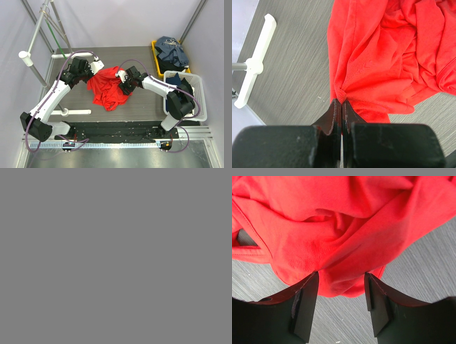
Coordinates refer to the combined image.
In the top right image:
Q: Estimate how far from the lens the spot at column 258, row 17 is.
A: 46.6 centimeters.
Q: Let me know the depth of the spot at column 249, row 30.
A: 49.0 centimeters.
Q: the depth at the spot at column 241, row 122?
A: 52.5 centimeters.
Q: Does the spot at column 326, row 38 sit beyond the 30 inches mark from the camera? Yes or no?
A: No.
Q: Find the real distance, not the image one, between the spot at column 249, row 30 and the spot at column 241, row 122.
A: 34.9 centimeters.
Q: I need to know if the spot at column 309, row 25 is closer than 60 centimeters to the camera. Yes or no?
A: Yes.
